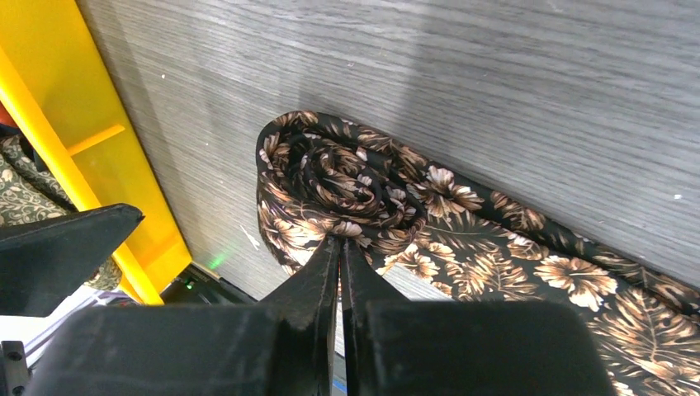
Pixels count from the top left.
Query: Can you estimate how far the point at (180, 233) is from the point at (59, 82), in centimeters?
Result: I get 17.6cm.
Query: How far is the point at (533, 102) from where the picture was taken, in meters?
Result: Maybe 0.108m.
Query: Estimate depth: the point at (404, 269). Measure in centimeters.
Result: I'd say 19.2cm.
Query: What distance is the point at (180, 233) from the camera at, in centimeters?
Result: 35.1cm from the camera.
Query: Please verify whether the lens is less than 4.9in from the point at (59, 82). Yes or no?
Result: no
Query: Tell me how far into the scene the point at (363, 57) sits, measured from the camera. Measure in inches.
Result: It's 5.1in away.
